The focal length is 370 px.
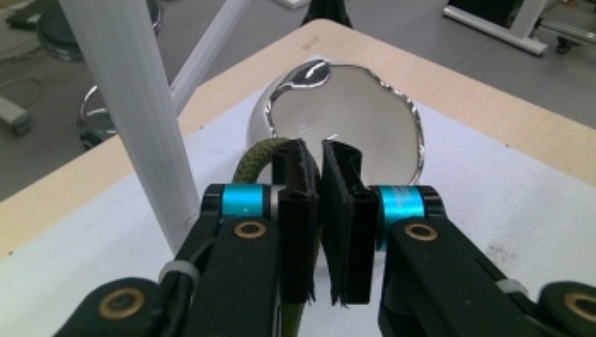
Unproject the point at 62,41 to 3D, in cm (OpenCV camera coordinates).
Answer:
(-58.7, -31.5, 87.0)

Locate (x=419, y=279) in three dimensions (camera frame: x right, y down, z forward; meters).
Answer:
(0.019, 0.018, 0.061)

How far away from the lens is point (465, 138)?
1.306 feet

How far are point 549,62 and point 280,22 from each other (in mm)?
1263

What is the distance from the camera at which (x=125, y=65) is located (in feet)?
0.319

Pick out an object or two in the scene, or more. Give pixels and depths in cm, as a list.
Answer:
- shiny white bowl (351, 108): 31.5 cm
- white branched stand (121, 79): 10.0 cm

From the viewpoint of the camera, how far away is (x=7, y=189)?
1.120 meters

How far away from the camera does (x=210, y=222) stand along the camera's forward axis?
3.20 inches

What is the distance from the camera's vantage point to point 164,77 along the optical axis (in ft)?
0.359

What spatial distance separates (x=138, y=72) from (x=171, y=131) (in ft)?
0.083

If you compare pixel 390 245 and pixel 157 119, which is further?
pixel 157 119

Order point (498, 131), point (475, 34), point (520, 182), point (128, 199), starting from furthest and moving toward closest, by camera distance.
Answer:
1. point (475, 34)
2. point (498, 131)
3. point (520, 182)
4. point (128, 199)

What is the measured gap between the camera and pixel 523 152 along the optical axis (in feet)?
1.342

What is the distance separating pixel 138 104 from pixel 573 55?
216.1 centimetres

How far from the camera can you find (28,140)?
4.123 feet

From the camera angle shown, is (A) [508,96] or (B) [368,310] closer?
(B) [368,310]

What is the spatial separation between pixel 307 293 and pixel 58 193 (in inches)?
13.65

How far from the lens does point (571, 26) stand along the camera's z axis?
5.801 feet
